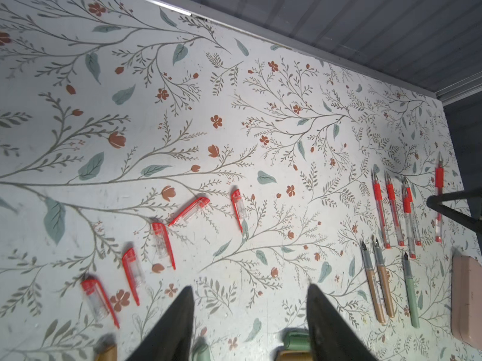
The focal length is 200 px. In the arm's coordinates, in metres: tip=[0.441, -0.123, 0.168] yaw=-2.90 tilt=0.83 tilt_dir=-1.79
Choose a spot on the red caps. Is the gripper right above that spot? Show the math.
Red caps: at (189, 211)
Where the gripper would land: (189, 261)
Offset right in the image ≈ -0.005 m
Offset up in the image ≈ 0.052 m
Image right, in the arm's axes = (cos(yaw), sin(yaw)) = (cos(-2.90), sin(-2.90)) = (-0.971, -0.239)
Image up, in the arm's axes = (-sin(yaw), cos(yaw)) = (0.239, -0.971)
Move = offset right × image right + offset up × image up = -0.005 × (-0.971, -0.239) + 0.052 × (0.239, -0.971) = (0.017, -0.049) m
Goal = tip + move = (0.441, -0.123) + (0.017, -0.049) = (0.458, -0.172) m
Length of the move = √(0.017² + (-0.049)²) = 0.052 m
Lined up (within 0.02 m)? 0.052 ≥ 0.02, so no
